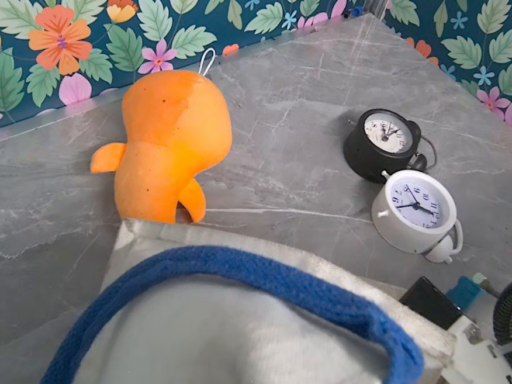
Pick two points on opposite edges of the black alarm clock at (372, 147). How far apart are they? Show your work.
True span ≈ 10.1 cm
Edge pixels: (344, 156), (420, 132)
Apparent span = √((420 − 344)² + (156 − 132)²) = 80 px
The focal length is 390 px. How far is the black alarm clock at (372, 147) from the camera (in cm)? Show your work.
Depth = focal length × true span ÷ apparent span = 390 × 10.1 ÷ 80 = 49.2 cm
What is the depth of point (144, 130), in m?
0.40
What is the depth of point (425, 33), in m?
0.72
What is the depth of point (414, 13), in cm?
72.5
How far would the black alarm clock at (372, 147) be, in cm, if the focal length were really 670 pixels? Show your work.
Depth = focal length × true span ÷ apparent span = 670 × 10.1 ÷ 80 = 84.6 cm
